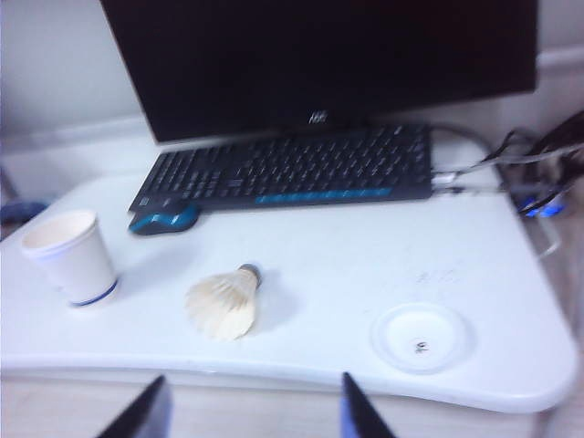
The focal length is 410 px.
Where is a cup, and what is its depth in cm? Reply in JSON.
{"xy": [66, 245], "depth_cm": 39.7}
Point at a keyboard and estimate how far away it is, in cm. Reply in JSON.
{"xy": [376, 163], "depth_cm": 54.8}
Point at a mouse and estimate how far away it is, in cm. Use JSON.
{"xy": [175, 214], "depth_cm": 55.8}
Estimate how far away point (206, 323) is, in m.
0.382
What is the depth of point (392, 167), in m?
0.535
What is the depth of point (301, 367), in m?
0.328
